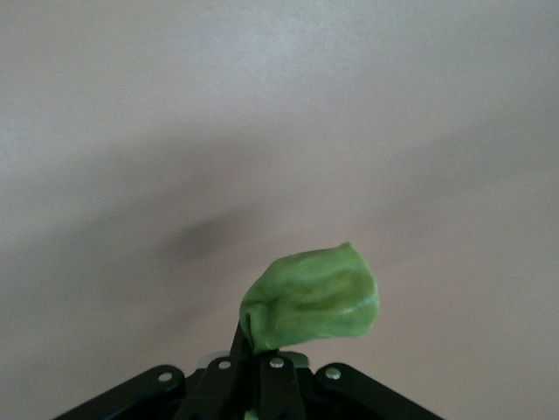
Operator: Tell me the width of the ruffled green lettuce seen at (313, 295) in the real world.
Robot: Approximately 3.3 centimetres.
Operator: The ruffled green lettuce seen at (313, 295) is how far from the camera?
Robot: Approximately 12.9 centimetres.
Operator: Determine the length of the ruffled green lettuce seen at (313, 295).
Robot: Approximately 5.4 centimetres.
